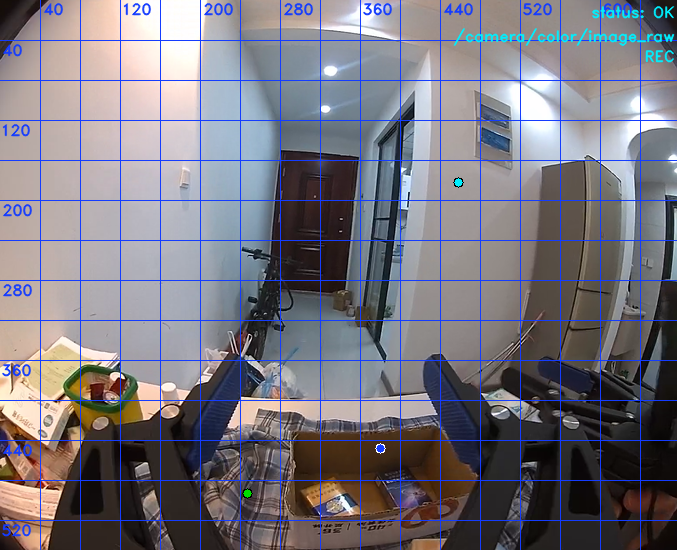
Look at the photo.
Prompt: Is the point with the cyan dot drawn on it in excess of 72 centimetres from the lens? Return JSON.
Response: {"result": true}

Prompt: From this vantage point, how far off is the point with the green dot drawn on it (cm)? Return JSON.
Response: {"result_cm": 25.8}

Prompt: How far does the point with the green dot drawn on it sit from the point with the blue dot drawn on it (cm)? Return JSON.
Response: {"result_cm": 19.4}

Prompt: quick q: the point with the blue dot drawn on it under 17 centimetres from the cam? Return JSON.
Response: {"result": false}

